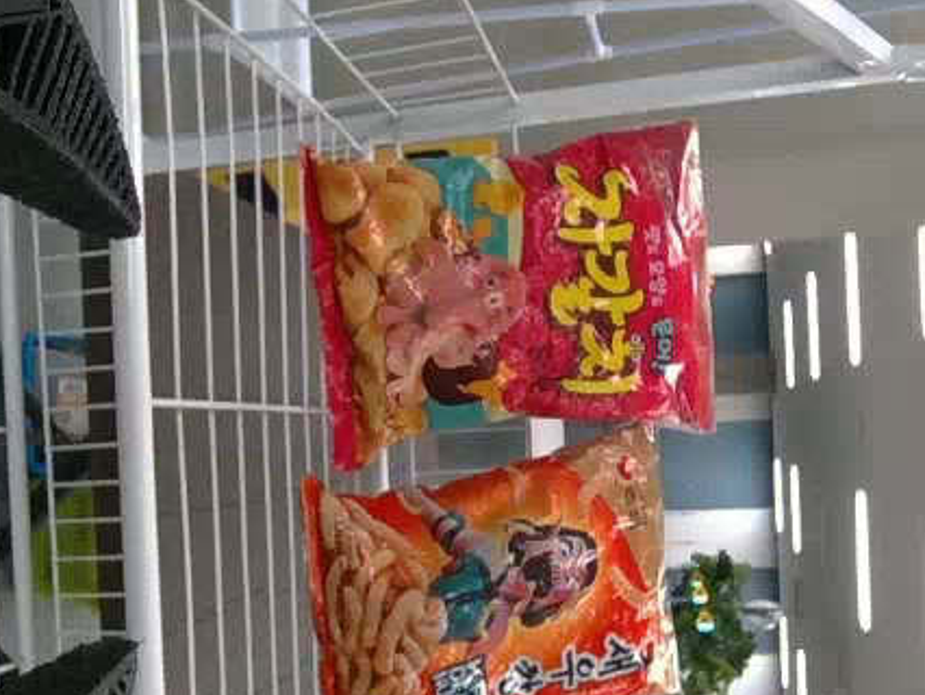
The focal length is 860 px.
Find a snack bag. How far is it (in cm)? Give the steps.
Position in the image: (496, 287)
Edges: (320, 311), (707, 277)
Apparent span = √((707 - 320)² + (311 - 277)²) = 388 px
Actual span ≈ 21.4 cm
Distance from the camera = focal length · actual span / apparent span = 860 · 21.4 / 388 = 47.4 cm
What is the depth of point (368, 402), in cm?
45.3
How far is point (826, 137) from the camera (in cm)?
140.2
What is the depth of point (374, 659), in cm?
43.3
